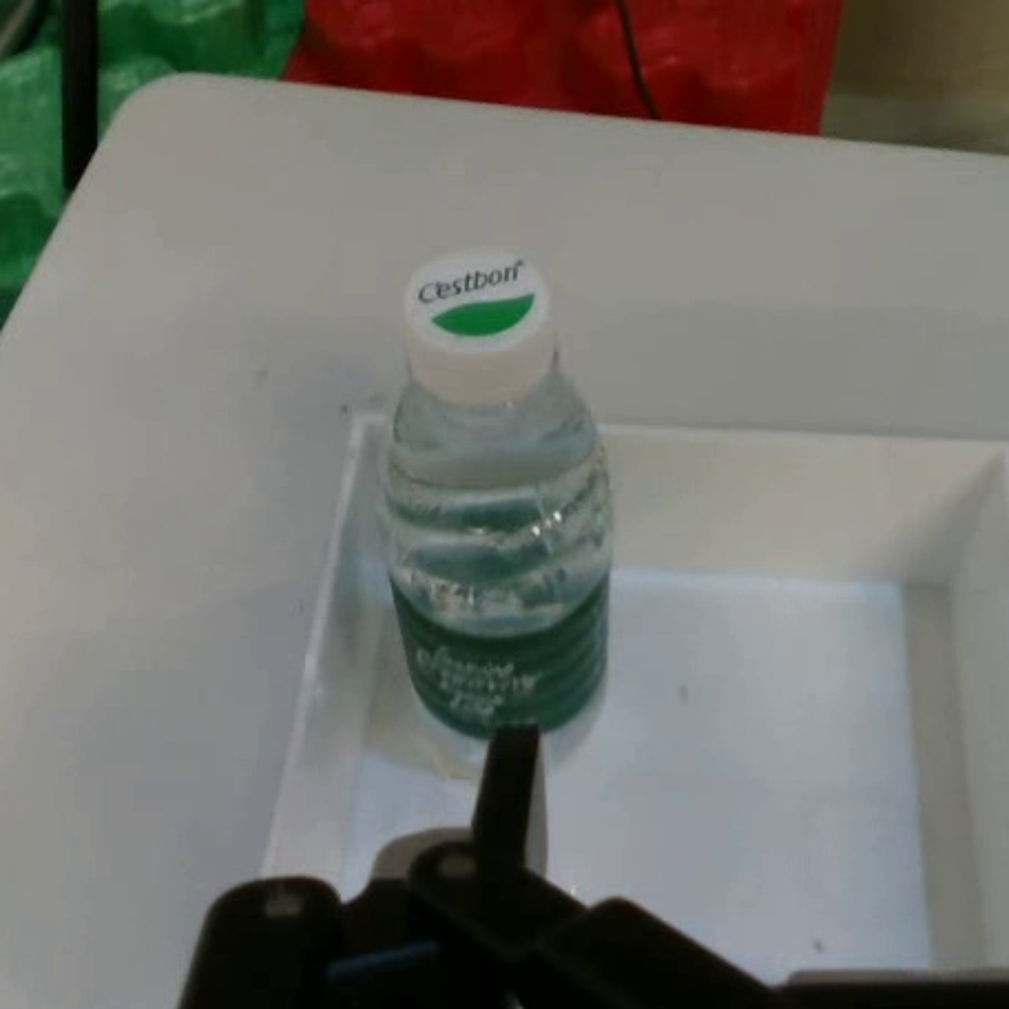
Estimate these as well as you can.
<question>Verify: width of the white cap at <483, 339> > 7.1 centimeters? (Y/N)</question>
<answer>N</answer>
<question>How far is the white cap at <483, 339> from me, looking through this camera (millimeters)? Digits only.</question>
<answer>273</answer>
